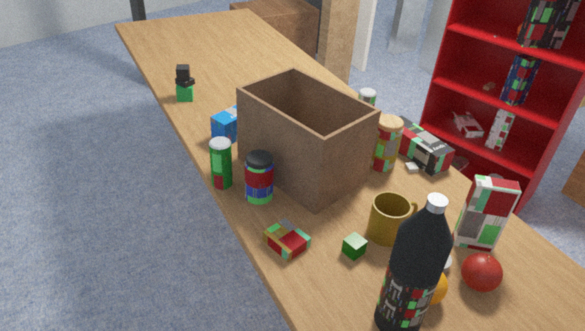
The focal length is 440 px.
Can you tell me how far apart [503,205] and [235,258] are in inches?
44.81

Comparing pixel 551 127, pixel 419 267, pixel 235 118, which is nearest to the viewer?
pixel 419 267

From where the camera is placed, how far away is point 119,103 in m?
2.707

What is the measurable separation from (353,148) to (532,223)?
4.727 feet

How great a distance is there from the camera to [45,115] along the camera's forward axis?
2.551 metres

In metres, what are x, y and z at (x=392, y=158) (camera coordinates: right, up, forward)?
(0.269, 0.019, 1.190)

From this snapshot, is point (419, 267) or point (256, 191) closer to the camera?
point (419, 267)

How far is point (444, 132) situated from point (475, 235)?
1264mm

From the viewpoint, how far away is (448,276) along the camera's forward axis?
3.102 feet

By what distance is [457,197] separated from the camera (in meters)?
1.153

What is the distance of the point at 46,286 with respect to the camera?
1.640 m

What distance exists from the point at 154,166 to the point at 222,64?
2.588ft

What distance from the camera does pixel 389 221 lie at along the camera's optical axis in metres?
0.955

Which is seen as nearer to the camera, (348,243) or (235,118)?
(348,243)

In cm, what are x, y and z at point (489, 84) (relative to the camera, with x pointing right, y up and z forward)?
(88.8, 36.6, 200.0)

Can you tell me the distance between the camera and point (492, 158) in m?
2.002

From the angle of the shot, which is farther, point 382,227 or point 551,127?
point 551,127

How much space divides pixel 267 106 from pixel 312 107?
210mm

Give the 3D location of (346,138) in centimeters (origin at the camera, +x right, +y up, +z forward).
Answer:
(12.2, 6.1, 99.8)

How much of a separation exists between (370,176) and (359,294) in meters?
0.389

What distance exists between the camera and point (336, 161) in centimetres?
101.6

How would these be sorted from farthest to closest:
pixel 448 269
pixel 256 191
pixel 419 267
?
pixel 256 191 → pixel 448 269 → pixel 419 267

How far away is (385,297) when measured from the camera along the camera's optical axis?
30.96 inches
